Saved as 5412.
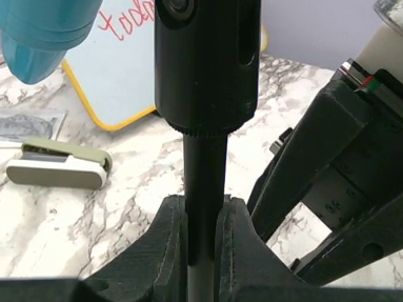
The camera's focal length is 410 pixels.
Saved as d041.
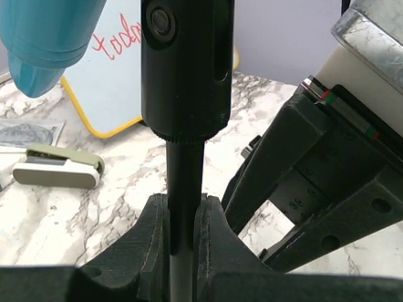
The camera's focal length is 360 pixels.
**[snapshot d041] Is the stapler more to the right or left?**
left

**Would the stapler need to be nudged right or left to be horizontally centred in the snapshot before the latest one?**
right

